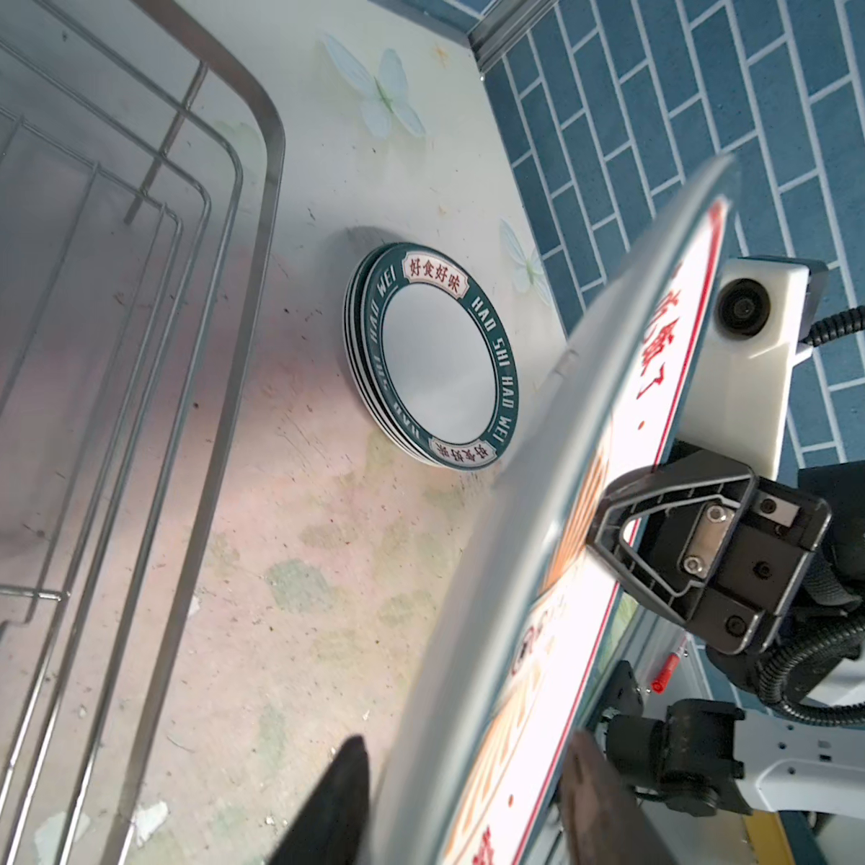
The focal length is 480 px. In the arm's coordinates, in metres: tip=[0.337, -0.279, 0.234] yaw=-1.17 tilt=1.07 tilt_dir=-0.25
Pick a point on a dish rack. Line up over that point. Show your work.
Dish rack: at (32, 211)
Where the gripper would land: (118, 688)
Gap right in the image ≈ -0.076 m
Gap up in the image ≈ 0.210 m
Image right, in the arm's axes = (cos(yaw), sin(yaw)) = (cos(-1.17), sin(-1.17)) = (0.390, -0.921)
Image up, in the arm's axes = (-sin(yaw), cos(yaw)) = (0.921, 0.390)
Move = gap right × image right + gap up × image up = -0.076 × (0.390, -0.921) + 0.210 × (0.921, 0.390) = (0.164, 0.152) m
Target = tip + move = (0.337, -0.279) + (0.164, 0.152) = (0.501, -0.127) m
Length of the move = √(0.164² + 0.152²) = 0.224 m
Already lined up (within 0.02 m)? 0.224 ≥ 0.02, so no
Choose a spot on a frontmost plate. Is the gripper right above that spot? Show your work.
Frontmost plate: at (436, 347)
Where the gripper would land: (118, 688)
Gap right in the image ≈ 0.173 m
Gap up in the image ≈ 0.237 m
Image right, in the arm's axes = (cos(yaw), sin(yaw)) = (cos(-1.17), sin(-1.17)) = (0.390, -0.921)
Image up, in the arm's axes = (-sin(yaw), cos(yaw)) = (0.921, 0.390)
Move = gap right × image right + gap up × image up = 0.173 × (0.390, -0.921) + 0.237 × (0.921, 0.390) = (0.286, -0.067) m
Target = tip + move = (0.337, -0.279) + (0.286, -0.067) = (0.623, -0.346) m
Length of the move = √(0.286² + (-0.067)²) = 0.294 m
Lined up (within 0.02 m)? 0.294 ≥ 0.02, so no
